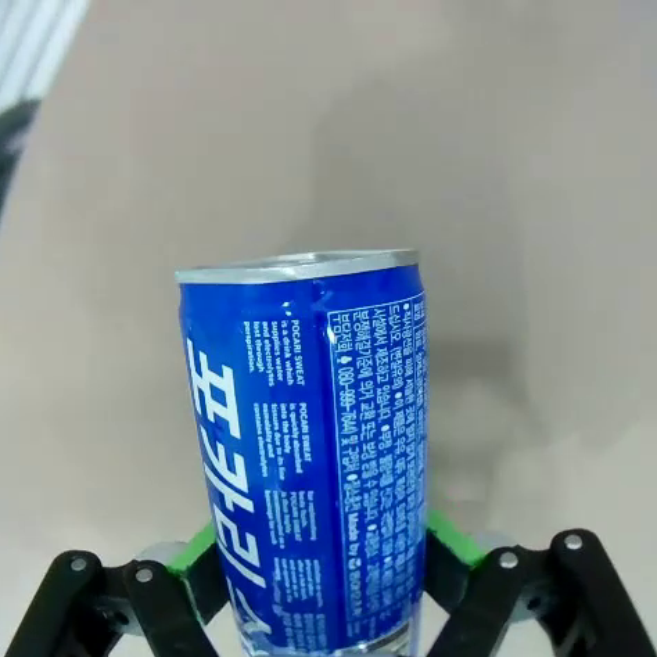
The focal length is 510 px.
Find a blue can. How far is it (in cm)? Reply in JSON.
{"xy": [315, 459], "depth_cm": 9.3}
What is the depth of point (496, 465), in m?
0.234
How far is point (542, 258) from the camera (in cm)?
21.6
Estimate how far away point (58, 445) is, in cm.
31.7
